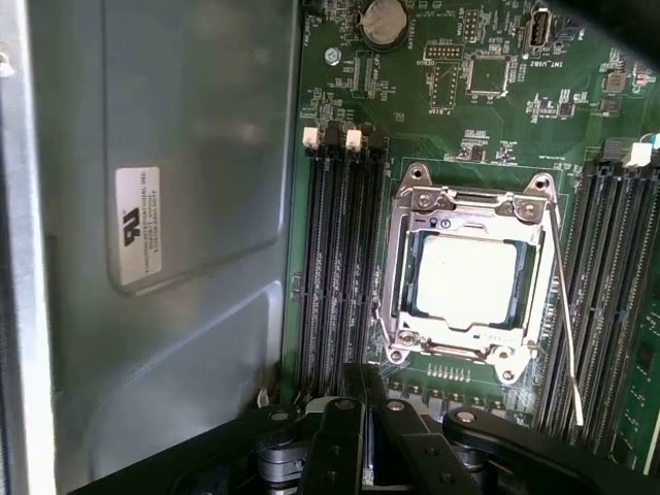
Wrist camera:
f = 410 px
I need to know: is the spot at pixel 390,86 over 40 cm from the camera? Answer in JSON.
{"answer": false}
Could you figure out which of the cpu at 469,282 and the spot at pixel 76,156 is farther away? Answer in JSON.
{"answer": "cpu at 469,282"}
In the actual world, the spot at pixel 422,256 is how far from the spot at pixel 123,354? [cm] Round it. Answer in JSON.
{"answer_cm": 13}
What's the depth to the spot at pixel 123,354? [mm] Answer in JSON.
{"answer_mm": 108}
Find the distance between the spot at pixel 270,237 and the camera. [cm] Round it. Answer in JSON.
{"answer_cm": 20}
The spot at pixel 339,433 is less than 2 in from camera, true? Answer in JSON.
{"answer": false}
